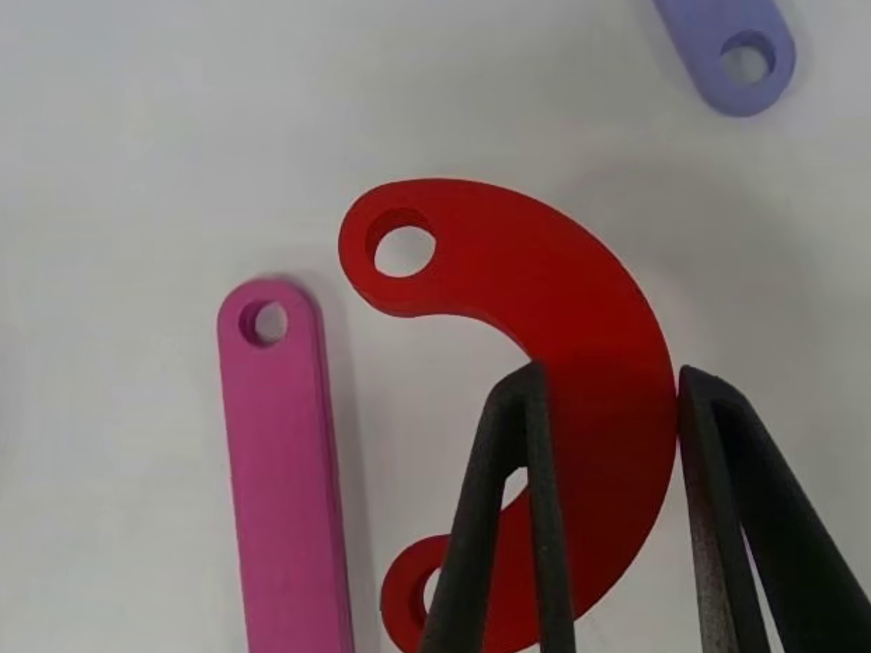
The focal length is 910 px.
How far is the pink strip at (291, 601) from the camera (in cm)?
17.8
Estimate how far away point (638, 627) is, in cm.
17.3
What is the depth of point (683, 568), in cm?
17.3
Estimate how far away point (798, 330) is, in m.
0.174
